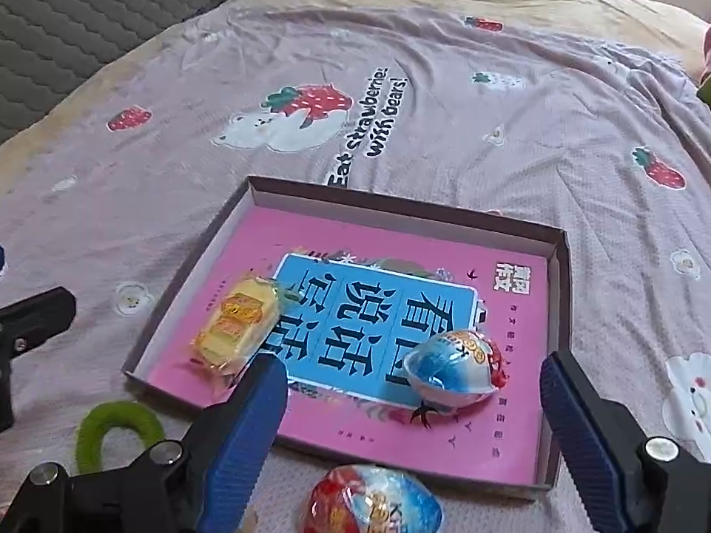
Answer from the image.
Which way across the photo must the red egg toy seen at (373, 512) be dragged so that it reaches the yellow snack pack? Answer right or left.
Left.
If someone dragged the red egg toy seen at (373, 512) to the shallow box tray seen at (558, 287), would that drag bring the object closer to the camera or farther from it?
Farther.
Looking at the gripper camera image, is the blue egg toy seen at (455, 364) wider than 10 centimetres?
No.
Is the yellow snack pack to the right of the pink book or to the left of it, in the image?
Left.
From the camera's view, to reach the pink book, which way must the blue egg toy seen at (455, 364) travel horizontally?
Left.
